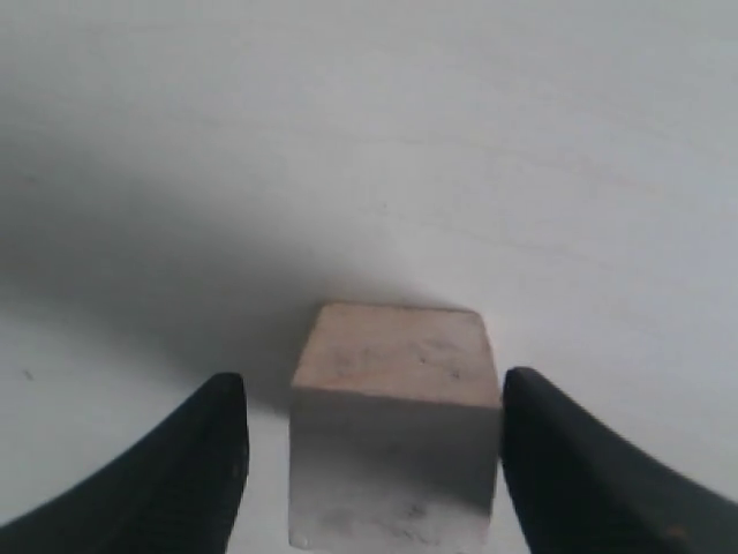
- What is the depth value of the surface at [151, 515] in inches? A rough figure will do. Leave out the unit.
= 3
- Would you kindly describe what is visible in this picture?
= The picture shows a light brownish block with a few darker marks, positioned between two black gripper fingers above a pale surface on which a soft shadow falls.
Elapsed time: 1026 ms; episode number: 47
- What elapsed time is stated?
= 1026 ms
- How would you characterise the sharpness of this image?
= Soft and somewhat blurry.
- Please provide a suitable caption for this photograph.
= A pale, pinkish-brown block sits between two dark gripper fingers on a whitish surface.
